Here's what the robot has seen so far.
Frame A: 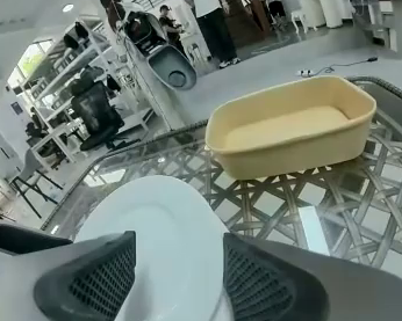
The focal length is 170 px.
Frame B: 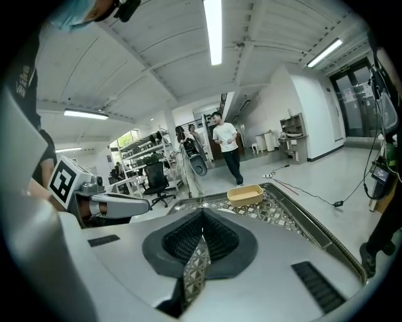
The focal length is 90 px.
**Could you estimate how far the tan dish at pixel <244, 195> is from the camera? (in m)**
roughly 0.47m

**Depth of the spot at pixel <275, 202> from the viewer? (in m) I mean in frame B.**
roughly 0.34m

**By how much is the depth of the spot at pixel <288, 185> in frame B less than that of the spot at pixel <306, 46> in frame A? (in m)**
0.78m

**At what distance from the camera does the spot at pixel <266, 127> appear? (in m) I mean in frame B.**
roughly 3.49m

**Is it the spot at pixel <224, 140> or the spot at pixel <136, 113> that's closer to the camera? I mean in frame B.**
the spot at pixel <224, 140>

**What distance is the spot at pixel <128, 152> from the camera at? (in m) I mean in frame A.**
roughly 0.37m

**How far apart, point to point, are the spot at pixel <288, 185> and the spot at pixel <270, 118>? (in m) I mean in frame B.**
roughly 2.99m

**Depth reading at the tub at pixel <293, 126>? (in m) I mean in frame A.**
roughly 0.21m

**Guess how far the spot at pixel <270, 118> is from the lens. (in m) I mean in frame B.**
roughly 3.08m

